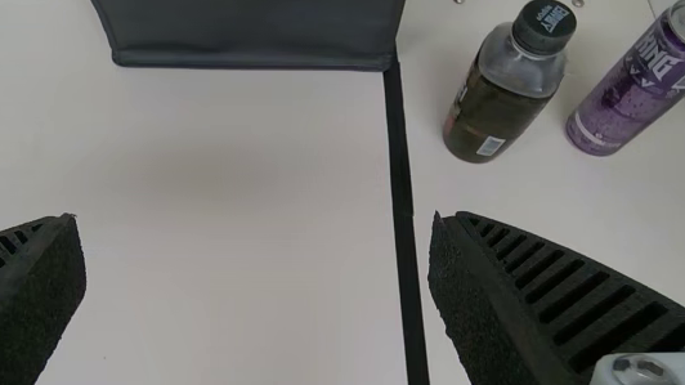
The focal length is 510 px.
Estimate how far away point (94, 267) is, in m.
0.446
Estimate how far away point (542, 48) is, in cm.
36.0
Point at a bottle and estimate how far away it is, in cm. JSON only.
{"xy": [505, 85], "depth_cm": 39.0}
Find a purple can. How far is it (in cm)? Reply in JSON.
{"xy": [643, 80], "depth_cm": 40.7}
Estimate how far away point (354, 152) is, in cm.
50.1
